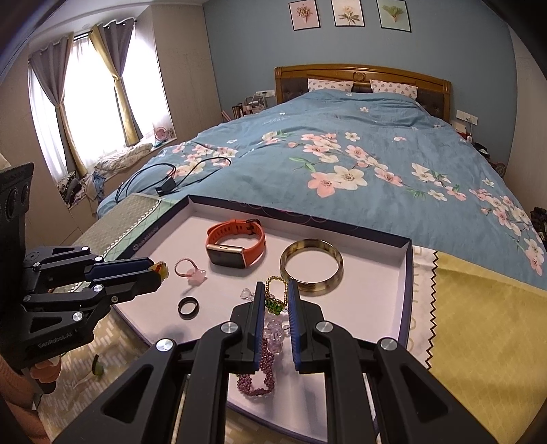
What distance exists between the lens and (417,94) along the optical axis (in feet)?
3.899

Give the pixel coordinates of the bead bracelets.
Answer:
(263, 369)

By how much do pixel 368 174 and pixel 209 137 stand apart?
0.925 meters

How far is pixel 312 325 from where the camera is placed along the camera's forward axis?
0.271 feet

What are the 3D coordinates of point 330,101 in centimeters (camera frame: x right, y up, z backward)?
(45.1, 110.2, -141.0)

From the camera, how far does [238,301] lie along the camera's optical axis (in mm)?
187

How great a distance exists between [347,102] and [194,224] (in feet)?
5.353

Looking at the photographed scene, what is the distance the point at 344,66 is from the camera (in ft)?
4.696

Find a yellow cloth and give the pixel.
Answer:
(485, 324)

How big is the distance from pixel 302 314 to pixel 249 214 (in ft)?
0.605

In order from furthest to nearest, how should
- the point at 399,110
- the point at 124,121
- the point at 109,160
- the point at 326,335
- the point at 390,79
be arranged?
the point at 124,121
the point at 109,160
the point at 390,79
the point at 399,110
the point at 326,335

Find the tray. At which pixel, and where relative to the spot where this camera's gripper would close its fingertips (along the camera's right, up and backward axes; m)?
[407, 273], offset (0.119, 0.003, -0.032)

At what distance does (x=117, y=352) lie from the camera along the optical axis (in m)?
0.146

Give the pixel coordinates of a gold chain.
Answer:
(275, 302)

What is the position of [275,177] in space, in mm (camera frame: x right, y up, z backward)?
(3, 136, -469)

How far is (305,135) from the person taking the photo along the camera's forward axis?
2.182ft

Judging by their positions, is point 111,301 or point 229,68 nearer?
point 111,301

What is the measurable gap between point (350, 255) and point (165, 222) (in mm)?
243

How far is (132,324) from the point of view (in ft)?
0.462

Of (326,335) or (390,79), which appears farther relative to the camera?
(390,79)

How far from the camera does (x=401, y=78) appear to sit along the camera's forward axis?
1.208 meters
